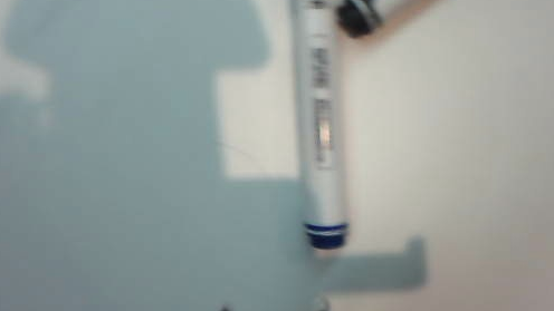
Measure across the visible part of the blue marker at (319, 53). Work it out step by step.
True size ~ 1.5 cm
Endpoints: (293, 55), (335, 53)
Size in the image = sqrt((335 - 293)**2 + (55 - 53)**2) = 42 px
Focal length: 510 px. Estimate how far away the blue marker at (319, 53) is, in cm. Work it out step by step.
Distance from the camera = focal length * true size / size in the image = 510 * 1.5 / 42 = 18.2 cm
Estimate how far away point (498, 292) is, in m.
0.199
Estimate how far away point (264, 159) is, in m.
0.185
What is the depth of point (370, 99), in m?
0.189
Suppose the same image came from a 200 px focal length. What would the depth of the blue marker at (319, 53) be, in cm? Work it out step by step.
Distance from the camera = focal length * true size / size in the image = 200 * 1.5 / 42 = 7.1 cm
